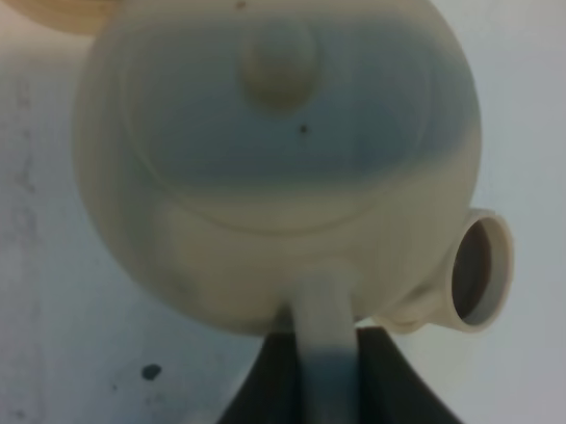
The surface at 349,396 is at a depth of 0.10 m.
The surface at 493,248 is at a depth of 0.28 m.
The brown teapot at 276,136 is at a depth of 0.13 m.
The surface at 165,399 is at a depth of 0.23 m.
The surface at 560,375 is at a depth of 0.41 m.
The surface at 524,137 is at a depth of 0.36 m.
